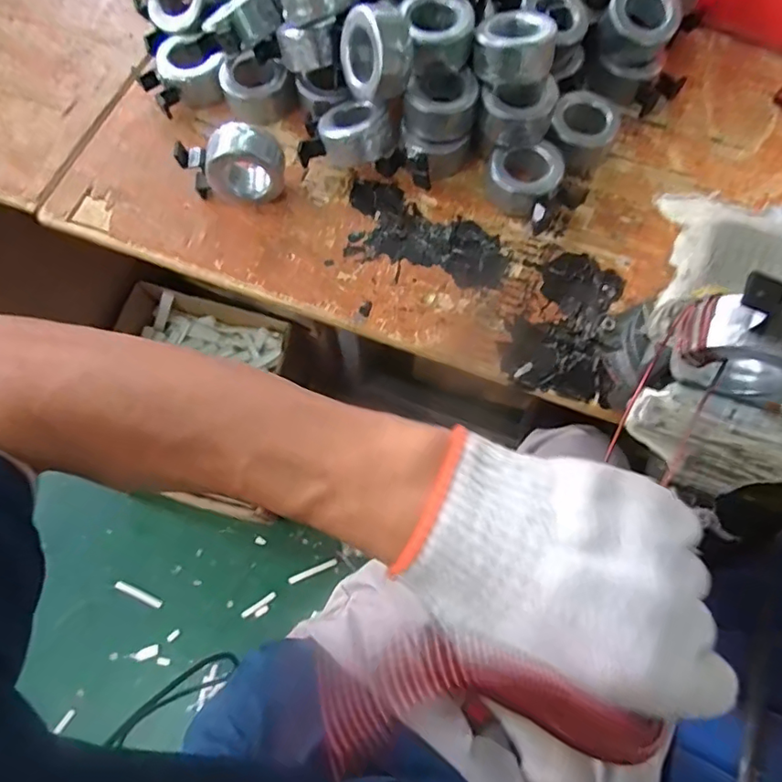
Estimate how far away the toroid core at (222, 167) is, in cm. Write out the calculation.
Edges: (175, 160), (285, 160)
Actual size: about 10.3 cm
Size in pixels = 285 - 175 = 110 px
Focal length: about 540 px
Distance = focal length * actual size / size in pixels = 540 * 10.3 / 110 = 50.6 cm
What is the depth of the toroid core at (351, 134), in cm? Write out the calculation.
Edges: (317, 133), (394, 133)
Actual size: about 7.4 cm
Size in pixels = 394 - 317 = 77 px
Distance = focal length * actual size / size in pixels = 540 * 7.4 / 77 = 51.9 cm
